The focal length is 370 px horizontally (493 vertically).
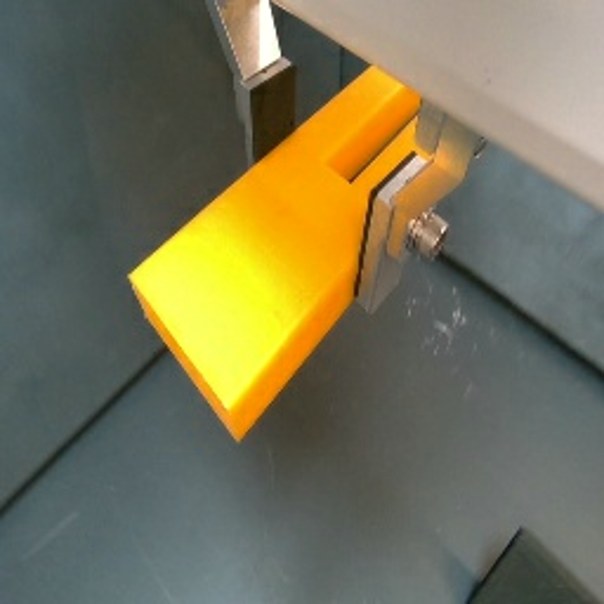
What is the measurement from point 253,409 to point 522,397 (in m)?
0.206

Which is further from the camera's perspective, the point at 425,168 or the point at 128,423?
the point at 128,423

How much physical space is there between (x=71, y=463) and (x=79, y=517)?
0.026m

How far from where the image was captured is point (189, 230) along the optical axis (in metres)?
0.136

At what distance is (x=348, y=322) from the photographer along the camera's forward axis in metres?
0.267

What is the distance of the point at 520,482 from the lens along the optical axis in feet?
0.713

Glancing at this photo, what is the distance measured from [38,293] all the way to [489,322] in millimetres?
294

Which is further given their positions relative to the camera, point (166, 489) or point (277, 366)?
point (166, 489)

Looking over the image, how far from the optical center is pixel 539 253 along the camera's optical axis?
254mm

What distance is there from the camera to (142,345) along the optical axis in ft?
0.786

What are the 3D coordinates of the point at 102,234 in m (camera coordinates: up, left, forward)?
(0.032, 0.117, 0.224)

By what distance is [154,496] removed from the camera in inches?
8.36

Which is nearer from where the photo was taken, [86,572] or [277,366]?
[277,366]

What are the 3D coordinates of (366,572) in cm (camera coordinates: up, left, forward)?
(-10.7, -3.8, 19.6)

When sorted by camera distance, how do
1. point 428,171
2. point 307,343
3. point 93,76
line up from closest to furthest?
point 428,171
point 307,343
point 93,76

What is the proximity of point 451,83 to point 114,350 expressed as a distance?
0.223m

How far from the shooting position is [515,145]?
6.2cm

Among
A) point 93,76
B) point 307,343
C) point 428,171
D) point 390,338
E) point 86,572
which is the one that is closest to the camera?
point 428,171

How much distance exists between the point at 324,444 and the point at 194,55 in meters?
0.212

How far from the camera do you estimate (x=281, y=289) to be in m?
0.126

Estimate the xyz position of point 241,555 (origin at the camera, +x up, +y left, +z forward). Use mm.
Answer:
(-102, 29, 199)

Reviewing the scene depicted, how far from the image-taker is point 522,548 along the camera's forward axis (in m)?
0.170

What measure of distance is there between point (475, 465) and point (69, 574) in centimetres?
23.3
